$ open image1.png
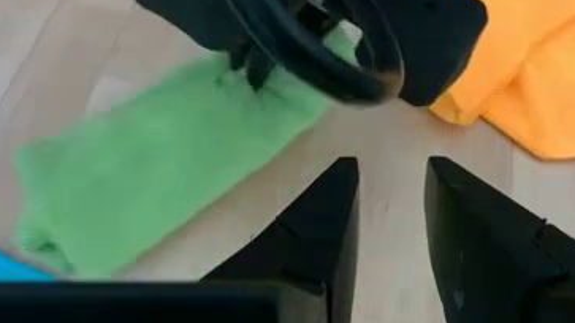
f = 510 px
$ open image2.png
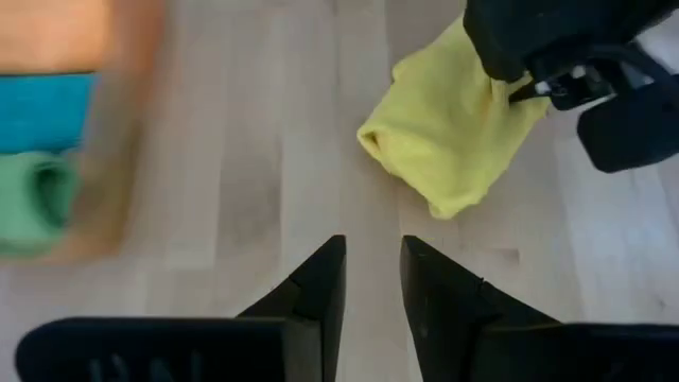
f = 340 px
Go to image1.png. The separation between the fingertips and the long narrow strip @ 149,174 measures 0.222m.
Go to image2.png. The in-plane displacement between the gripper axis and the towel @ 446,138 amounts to 0.065m to the right and 0.009m up.
